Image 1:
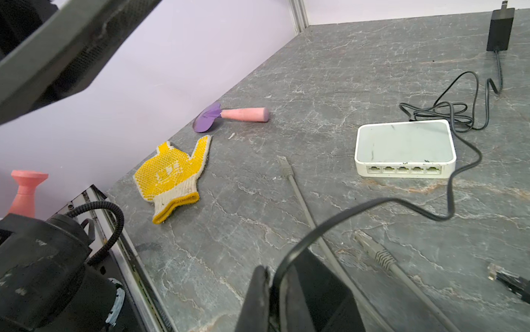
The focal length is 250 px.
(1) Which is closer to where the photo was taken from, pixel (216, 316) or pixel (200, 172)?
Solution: Pixel (216, 316)
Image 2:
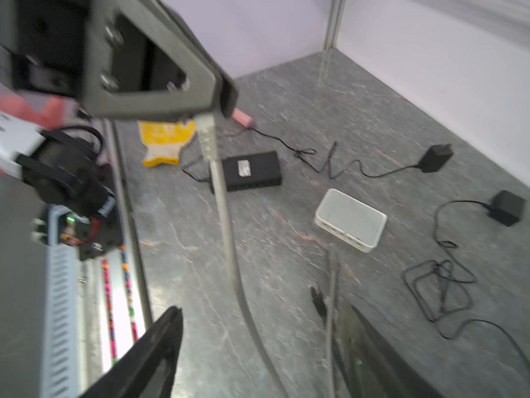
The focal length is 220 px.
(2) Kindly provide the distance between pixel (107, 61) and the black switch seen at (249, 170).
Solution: Approx. 33.0 cm
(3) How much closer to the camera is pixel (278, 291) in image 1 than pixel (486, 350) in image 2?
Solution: 22.3 cm
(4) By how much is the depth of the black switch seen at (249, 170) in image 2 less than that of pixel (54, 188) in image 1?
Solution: 8.4 cm
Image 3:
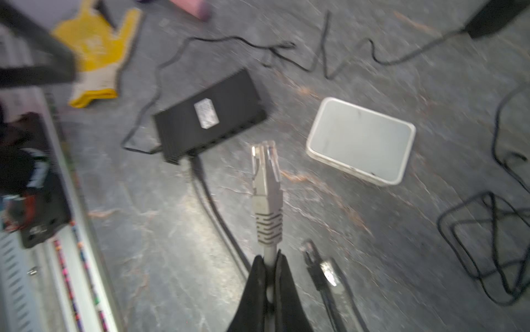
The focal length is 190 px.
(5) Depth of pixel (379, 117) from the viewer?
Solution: Approx. 21.3 cm
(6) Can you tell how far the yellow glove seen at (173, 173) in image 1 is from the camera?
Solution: Approx. 45.9 cm
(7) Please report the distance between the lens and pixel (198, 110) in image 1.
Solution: Approx. 66.6 cm
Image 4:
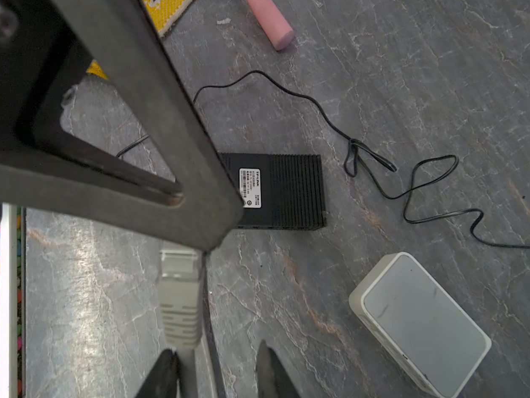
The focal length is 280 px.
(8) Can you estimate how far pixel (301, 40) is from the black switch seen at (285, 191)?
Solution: Approx. 19.2 cm
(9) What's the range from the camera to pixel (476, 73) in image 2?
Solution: Approx. 47.0 cm
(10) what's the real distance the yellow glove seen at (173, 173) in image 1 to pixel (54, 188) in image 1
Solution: Approx. 26.4 cm
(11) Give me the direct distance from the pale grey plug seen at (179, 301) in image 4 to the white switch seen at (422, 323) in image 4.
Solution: Approx. 26.3 cm
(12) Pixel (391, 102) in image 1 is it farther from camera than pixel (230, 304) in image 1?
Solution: Yep
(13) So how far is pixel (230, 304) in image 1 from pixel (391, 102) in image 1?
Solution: Approx. 34.3 cm
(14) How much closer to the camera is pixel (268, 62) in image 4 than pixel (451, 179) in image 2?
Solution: 11.3 cm
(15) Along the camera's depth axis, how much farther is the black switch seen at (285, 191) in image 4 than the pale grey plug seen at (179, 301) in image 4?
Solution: Approx. 19.7 cm
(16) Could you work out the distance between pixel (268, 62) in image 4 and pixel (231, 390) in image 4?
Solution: Approx. 32.2 cm
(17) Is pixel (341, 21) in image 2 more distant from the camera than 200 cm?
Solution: Nope
